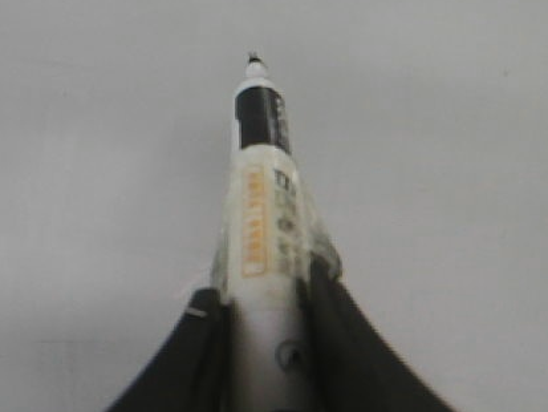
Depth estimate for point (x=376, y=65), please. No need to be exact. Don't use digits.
twenty-five centimetres
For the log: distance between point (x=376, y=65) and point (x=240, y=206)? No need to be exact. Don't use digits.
fourteen centimetres
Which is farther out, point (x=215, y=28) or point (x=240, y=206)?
point (x=215, y=28)
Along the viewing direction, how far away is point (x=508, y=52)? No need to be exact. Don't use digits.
twenty-five centimetres
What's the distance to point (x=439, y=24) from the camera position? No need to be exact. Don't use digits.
twenty-four centimetres
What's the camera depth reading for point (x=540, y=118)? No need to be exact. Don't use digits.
twenty-six centimetres
